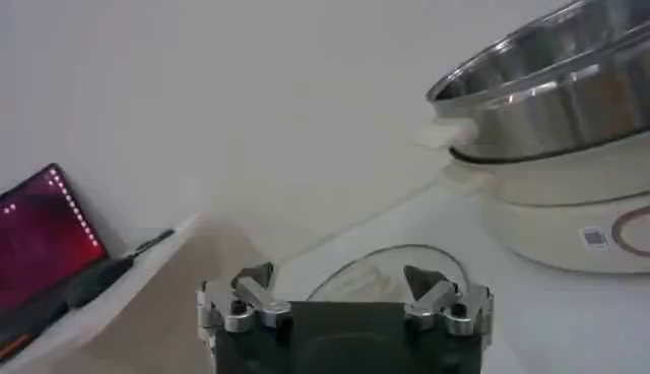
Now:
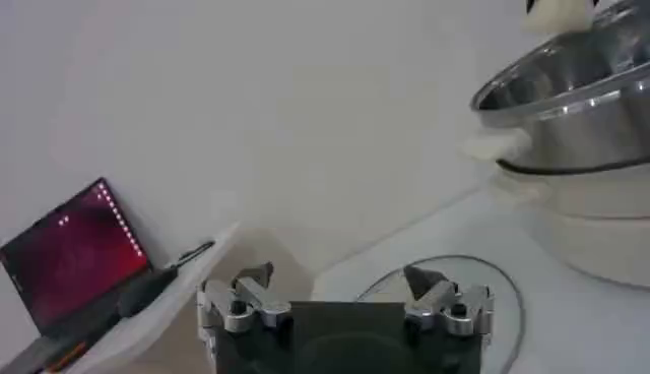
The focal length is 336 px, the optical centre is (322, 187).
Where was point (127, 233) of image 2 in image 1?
[81, 221]
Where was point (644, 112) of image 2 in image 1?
[575, 103]
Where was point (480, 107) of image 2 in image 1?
[437, 97]
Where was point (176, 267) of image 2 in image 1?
[133, 257]
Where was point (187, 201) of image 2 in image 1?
[147, 189]
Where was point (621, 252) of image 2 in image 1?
[557, 237]
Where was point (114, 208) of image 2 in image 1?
[67, 196]
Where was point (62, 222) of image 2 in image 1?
[8, 210]
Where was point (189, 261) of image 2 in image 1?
[147, 251]
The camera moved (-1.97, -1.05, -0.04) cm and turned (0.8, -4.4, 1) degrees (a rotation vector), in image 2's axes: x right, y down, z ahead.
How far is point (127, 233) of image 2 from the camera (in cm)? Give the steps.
Match in image 1: (81, 221)
Lens distortion: small
Corrected for the turn = (81, 221) rotated by (-0.8, 4.4, -1) degrees = (118, 228)
Shift in x = 118 − 127 = -9 px, too small to triangulate
Estimated depth ≈ 76.5 cm
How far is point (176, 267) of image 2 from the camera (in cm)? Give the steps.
Match in image 1: (133, 257)
Lens distortion: small
Corrected for the turn = (133, 257) rotated by (-0.8, 4.4, -1) degrees = (166, 262)
Shift in x = 166 − 176 = -10 px
Pixels from centre = 166 − 322 = -156 px
Depth = (focal length × move right − pixels from centre × move ahead) / shift = (336 × (-1.97) − (-156) × (-0.04)) / (-10) = (-661.92 − 6.24) / (-10) = -668.16 / (-10) = 66.8 cm
